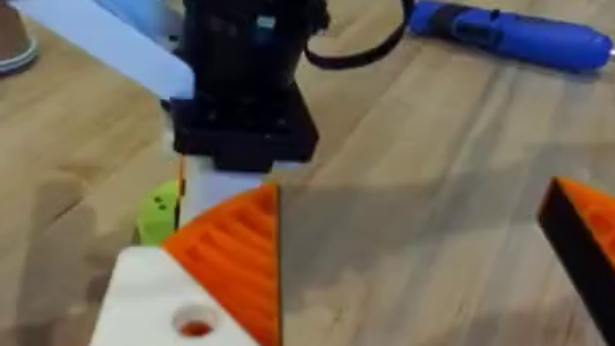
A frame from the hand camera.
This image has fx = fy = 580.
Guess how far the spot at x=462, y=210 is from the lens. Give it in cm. 44.3 cm
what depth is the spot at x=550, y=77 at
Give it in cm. 61.1 cm
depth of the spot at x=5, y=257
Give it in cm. 37.5 cm
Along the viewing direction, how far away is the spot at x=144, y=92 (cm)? 54.6 cm
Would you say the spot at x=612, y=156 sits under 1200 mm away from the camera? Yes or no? Yes
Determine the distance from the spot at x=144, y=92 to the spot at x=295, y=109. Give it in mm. 321 mm
